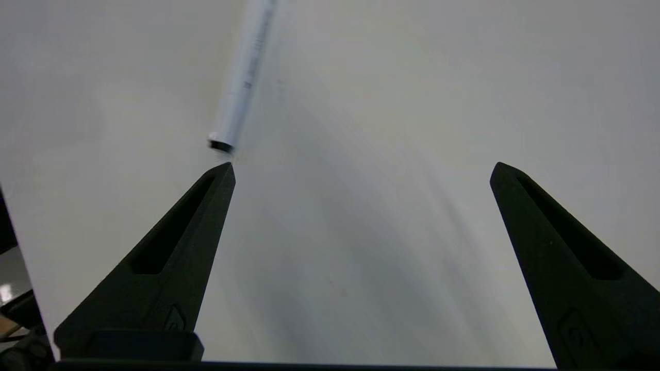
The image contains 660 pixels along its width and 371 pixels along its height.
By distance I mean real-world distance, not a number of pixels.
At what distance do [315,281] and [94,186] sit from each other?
16.8cm

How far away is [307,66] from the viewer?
0.783 ft

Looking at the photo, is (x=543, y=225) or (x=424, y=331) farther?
(x=424, y=331)

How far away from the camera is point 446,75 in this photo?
0.757 feet

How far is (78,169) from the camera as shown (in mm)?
235

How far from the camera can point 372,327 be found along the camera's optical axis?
0.669 feet

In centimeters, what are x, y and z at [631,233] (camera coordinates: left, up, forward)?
(-17.5, -2.7, 19.3)

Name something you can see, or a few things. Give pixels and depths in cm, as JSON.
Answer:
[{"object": "marker", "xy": [242, 87], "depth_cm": 23.5}]

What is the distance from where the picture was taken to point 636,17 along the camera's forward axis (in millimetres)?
216

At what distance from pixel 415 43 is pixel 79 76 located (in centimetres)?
25.5

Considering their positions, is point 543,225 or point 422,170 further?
point 422,170

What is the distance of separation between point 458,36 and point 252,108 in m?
0.155

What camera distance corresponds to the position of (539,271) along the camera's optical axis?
9.4 cm

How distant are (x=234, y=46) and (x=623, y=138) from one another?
10.47 inches

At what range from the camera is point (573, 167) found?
20.5 centimetres

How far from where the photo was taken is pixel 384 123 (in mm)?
225

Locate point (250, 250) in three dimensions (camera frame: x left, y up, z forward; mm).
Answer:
(52, -41, 217)

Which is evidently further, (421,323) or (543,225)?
(421,323)
